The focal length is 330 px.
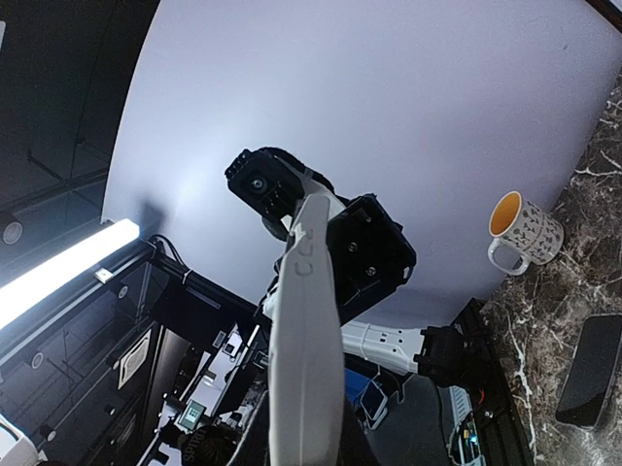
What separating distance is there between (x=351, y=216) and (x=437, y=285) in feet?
1.722

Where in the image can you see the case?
[591,373]

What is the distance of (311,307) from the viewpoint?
8.1 cm

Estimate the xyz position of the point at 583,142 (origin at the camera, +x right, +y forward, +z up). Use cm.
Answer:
(57.5, 49.3, 18.7)

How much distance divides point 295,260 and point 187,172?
67.6cm

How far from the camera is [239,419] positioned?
3289 mm

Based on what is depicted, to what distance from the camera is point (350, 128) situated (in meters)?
0.604

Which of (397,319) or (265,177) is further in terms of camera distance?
(397,319)

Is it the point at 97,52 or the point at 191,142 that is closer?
the point at 191,142

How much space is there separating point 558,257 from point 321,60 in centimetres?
55.4

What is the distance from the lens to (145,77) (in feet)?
2.105

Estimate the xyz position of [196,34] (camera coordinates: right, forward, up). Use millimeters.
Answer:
(-220, 588, 417)

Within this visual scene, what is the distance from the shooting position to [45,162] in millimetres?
2200

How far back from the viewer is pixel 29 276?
1.411 ft

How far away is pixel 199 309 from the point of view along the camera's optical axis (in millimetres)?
910

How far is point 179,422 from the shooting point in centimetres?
288.4

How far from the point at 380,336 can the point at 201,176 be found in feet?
1.606
